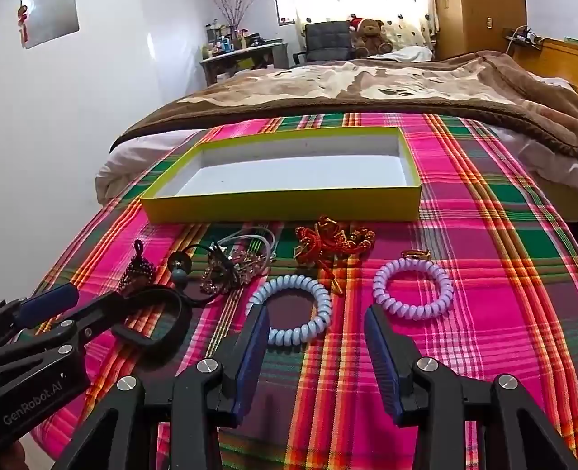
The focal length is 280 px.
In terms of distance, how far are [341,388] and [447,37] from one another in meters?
2.556

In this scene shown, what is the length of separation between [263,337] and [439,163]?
29.0cm

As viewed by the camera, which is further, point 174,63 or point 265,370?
point 174,63

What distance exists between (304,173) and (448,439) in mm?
292

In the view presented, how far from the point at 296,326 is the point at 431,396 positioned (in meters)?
0.112

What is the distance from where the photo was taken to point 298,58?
223.3 cm

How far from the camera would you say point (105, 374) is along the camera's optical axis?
0.148m

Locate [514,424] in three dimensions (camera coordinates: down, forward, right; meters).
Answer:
(0.047, 0.039, 0.055)

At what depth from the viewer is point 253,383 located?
84mm

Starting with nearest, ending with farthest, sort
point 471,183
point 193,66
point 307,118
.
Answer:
point 471,183
point 307,118
point 193,66

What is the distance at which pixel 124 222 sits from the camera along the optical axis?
0.310m

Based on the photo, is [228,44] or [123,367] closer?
[123,367]

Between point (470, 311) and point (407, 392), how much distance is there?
4.41 inches

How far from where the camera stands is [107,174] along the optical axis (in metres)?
0.743

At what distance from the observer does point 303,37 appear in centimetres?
218.8

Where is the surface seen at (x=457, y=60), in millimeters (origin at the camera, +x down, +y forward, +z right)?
(-1194, 1341, 1092)

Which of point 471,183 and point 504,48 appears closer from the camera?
point 471,183

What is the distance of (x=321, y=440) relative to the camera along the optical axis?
106mm

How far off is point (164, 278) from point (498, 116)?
2.287ft

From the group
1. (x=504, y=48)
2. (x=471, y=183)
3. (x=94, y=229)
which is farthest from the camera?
(x=504, y=48)

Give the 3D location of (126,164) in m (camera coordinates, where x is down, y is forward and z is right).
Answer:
(-0.210, 0.717, -0.490)

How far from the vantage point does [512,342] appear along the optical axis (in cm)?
11.7

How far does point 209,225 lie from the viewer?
266mm
